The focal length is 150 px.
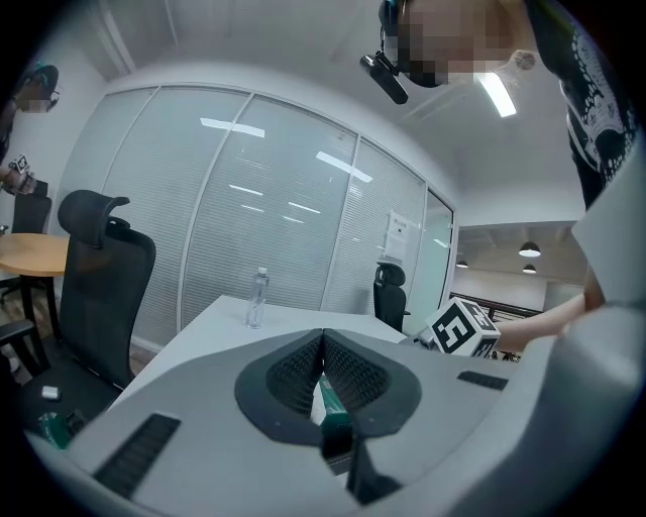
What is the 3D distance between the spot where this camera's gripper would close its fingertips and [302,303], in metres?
1.099

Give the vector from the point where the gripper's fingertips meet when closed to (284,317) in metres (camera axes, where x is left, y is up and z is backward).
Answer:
(0.187, -0.248, -0.577)

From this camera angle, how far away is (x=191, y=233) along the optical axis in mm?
853

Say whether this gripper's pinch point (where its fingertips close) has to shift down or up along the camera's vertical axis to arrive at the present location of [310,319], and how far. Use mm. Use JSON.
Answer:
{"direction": "down", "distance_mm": 278}

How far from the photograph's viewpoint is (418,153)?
1611 millimetres

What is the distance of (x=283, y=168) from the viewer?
3.460 ft

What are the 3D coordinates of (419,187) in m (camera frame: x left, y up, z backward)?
(-1.206, 0.833, -1.600)

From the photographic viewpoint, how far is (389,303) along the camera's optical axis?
0.990m

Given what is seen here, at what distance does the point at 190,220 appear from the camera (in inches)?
33.31

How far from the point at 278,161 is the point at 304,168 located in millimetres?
212

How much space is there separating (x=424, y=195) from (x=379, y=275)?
1.352 m

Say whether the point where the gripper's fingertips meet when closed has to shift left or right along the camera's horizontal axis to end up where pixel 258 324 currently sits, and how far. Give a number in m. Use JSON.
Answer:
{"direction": "left", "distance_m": 0.247}

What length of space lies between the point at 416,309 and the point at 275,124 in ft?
8.113

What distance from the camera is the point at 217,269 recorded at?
3.056 ft

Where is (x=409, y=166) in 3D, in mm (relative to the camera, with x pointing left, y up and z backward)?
(-1032, 1044, -1498)

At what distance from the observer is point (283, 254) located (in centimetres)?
108.6

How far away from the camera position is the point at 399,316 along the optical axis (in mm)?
871

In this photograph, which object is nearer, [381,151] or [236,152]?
[236,152]

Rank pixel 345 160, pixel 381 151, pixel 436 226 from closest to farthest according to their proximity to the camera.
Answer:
pixel 345 160
pixel 381 151
pixel 436 226

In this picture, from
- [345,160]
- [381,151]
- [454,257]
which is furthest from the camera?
[454,257]

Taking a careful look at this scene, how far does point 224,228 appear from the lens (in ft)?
3.081

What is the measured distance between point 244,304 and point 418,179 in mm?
2183

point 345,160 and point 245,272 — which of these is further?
point 345,160

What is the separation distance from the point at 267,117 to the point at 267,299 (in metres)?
1.484

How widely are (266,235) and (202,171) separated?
69.4 cm

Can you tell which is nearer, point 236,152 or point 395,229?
point 236,152

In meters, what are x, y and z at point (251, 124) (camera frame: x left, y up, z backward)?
(0.563, 1.052, -0.942)
